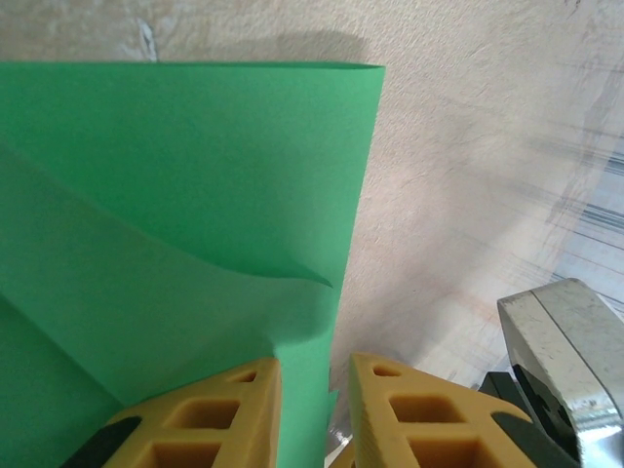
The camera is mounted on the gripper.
The paper at pixel [176, 195] — depth? Answer in a sentence. -> The scene depth at the paper at pixel [176, 195] is 0.062 m.
Let me know whether the surface at [517, 320] is farther from the camera than 0.05 m. True or false? -> true
From the camera, how far is the surface at [338, 146]? Answer in a sentence. -> From the lens, the surface at [338, 146] is about 0.084 m away.
